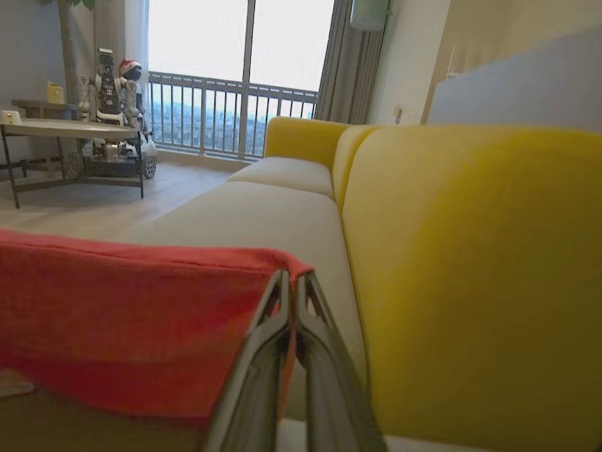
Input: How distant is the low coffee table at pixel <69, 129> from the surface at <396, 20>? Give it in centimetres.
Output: Around 257.5 cm, point to point.
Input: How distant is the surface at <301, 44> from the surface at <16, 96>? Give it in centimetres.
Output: Around 270.6 cm, point to point.
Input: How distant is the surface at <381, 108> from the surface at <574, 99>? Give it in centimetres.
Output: Around 221.6 cm, point to point.
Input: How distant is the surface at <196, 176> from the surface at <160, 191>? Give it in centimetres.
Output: Around 80.8 cm, point to point.
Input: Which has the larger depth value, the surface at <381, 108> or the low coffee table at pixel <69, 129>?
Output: The surface at <381, 108> is the farther one.
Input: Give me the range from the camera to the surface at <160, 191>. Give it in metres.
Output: Somewhere near 2.452 m.
